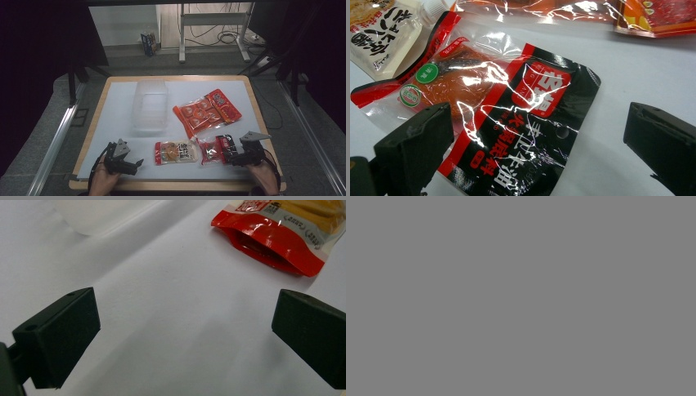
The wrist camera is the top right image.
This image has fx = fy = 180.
- Estimate the true distance between the sauce packet at (509, 122) and point (650, 140). Give it in inches.
- About 3.1 inches
- Estimate the true distance between point (414, 44) and point (535, 36). Give it in inches.
- About 4.6 inches
- Estimate the true distance between point (558, 186) and point (459, 63). Give it in inches.
- About 4.5 inches
- Estimate the true distance between point (423, 100) and point (394, 29). Give it in inches.
- About 4.0 inches
- What's the camera's distance to point (650, 140)? Give it in inches.
- About 2.8 inches
- Which of these is closer to the viewer: the sauce packet at (509, 122) or point (394, 29)?
- The sauce packet at (509, 122)
